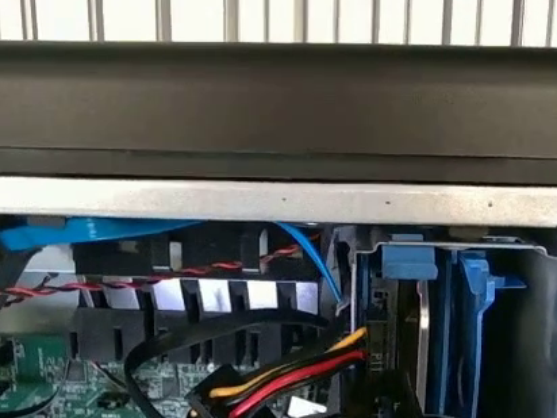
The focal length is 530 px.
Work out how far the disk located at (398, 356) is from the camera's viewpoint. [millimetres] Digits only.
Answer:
167
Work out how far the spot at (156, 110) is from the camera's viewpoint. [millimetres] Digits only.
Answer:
150
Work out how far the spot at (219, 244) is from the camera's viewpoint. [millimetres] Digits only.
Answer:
220
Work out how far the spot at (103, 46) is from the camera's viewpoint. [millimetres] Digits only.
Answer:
158
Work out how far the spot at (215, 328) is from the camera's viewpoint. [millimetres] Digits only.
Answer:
230
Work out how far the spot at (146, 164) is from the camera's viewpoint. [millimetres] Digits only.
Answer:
153
